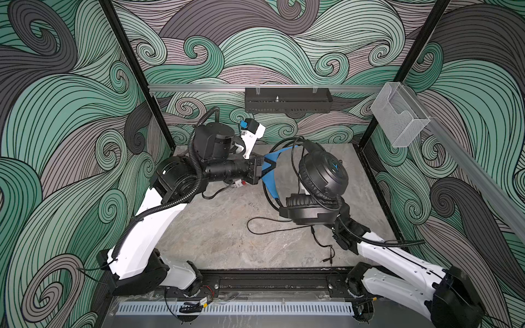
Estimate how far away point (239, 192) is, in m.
1.027
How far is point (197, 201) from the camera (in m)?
0.989
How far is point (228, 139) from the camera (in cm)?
37.8
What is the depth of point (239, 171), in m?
0.444
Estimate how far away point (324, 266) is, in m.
0.808
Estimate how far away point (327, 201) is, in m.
0.362
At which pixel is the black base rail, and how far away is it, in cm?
(283, 280), 77.9 cm
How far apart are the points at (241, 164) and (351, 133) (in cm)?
102.5
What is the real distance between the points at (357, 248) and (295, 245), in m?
0.338
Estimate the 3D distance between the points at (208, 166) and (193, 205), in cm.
64.8
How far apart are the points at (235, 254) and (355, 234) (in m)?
0.489
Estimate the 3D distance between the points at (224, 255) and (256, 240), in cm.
14.6
